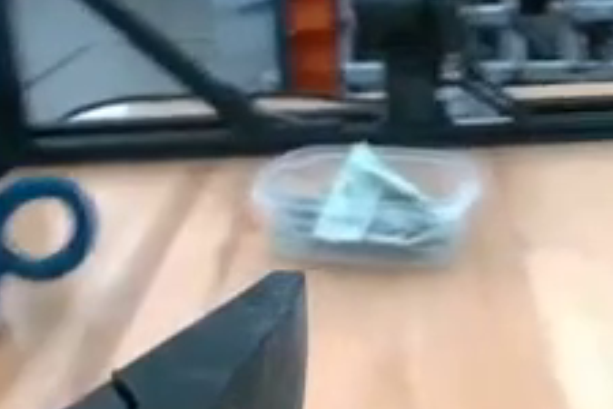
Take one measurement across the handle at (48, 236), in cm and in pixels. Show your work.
Physical size ≈ 6.0 cm
Endpoints: (37, 178), (56, 277)
Apparent size = sqrt((56 - 37)^2 + (277 - 178)^2) = 101 px
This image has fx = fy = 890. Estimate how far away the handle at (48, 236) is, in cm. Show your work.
Depth = focal length * physical size / apparent size = 890 * 6.0 / 101 = 52.9 cm
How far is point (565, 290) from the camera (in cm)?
52.2
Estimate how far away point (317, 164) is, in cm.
64.3
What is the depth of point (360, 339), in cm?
47.9
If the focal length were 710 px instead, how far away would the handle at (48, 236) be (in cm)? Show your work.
Depth = focal length * physical size / apparent size = 710 * 6.0 / 101 = 42.2 cm
